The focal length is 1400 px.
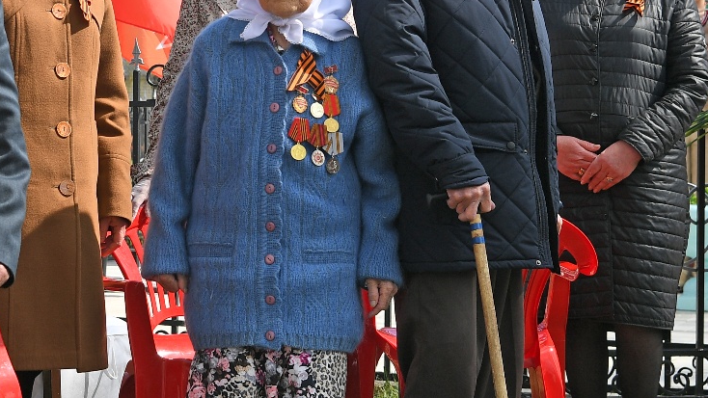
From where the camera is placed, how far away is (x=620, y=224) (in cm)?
506

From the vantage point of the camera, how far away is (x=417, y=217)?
13.1ft

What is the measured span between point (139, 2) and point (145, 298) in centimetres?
310

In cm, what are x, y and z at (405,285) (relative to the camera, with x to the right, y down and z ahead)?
(14, 25, 405)

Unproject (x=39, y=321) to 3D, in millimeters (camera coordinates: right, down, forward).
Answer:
(-901, 353, 3944)

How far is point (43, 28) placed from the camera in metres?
3.94

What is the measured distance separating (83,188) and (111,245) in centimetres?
28

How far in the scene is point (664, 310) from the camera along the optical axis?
16.7 ft

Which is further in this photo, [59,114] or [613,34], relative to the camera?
[613,34]

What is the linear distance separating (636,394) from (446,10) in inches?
72.8

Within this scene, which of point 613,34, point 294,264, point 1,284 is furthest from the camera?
point 613,34

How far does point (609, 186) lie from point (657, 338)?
0.59 m

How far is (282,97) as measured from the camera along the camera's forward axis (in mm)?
3888

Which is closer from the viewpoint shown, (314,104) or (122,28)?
(314,104)

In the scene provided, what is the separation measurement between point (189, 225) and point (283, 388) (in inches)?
20.6

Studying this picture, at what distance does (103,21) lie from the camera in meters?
4.17

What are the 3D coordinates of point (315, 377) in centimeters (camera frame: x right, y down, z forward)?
(-11, 49, 387)

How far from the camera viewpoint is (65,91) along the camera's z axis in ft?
13.0

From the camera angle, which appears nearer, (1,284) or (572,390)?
(1,284)

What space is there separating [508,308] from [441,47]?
819 mm

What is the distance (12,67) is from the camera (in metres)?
3.12

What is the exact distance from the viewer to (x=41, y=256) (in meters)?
3.93

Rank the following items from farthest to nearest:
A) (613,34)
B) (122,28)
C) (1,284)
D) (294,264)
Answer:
(122,28)
(613,34)
(294,264)
(1,284)
